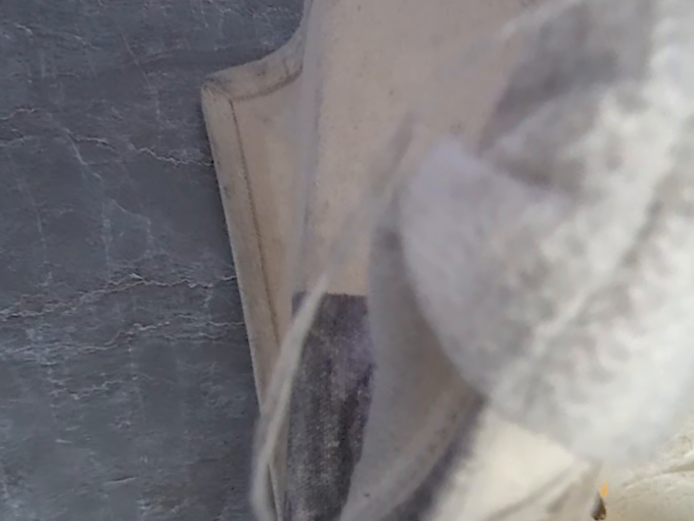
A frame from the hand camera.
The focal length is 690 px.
Let me know the depth of the spot at [73, 274]. (in inches) 11.2 inches
How far is the spot at [109, 462] from where the picture was taken (inches)? 10.7 inches
Between the spot at [216, 243] and the spot at [73, 274], how far is it (inches)? 2.3 inches
How far back from the lens is the spot at [55, 480] (inches)? 10.4 inches
How far away from the viewer does the spot at [216, 243] sit (inches)? 11.9 inches
Tell me the distance between the camera and the spot at [24, 158]. (in inches) 11.5 inches
From where this photo was taken, how far away is the spot at [109, 491] (inches)? 10.6 inches
